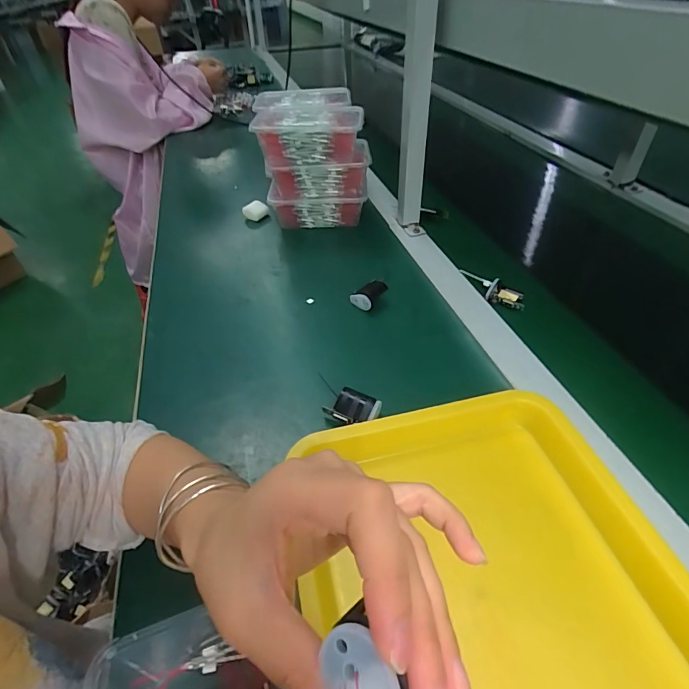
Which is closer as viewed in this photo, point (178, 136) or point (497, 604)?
point (497, 604)

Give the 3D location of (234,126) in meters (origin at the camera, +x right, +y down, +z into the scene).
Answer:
(-0.294, -0.582, 1.096)

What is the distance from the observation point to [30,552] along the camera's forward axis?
24.8cm

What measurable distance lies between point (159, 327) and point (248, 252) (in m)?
0.193

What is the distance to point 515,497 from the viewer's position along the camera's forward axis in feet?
1.147

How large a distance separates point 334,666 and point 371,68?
206.7 centimetres

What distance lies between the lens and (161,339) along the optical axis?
1.748 feet

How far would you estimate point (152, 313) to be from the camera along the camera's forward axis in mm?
552

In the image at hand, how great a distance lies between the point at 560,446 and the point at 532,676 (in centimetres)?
17.4

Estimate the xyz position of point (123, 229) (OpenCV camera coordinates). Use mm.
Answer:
(-730, -380, 1358)

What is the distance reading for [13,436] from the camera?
0.247 metres

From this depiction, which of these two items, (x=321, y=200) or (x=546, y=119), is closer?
(x=321, y=200)

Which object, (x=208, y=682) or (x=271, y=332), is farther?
(x=271, y=332)

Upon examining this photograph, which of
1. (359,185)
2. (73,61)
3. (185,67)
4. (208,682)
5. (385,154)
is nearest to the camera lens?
(208,682)

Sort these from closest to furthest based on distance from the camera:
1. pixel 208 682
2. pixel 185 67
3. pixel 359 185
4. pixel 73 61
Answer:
pixel 208 682 → pixel 359 185 → pixel 73 61 → pixel 185 67

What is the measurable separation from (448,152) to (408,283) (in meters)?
0.912

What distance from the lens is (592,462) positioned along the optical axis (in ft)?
1.135

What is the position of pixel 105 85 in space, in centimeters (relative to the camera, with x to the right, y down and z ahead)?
(-56.3, -61.1, 96.9)

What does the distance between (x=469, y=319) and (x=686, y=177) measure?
1.796 ft

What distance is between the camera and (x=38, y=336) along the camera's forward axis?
5.525 ft

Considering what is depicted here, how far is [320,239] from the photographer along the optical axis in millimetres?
700

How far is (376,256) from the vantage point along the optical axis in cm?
63.1

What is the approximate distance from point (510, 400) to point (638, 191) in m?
0.620
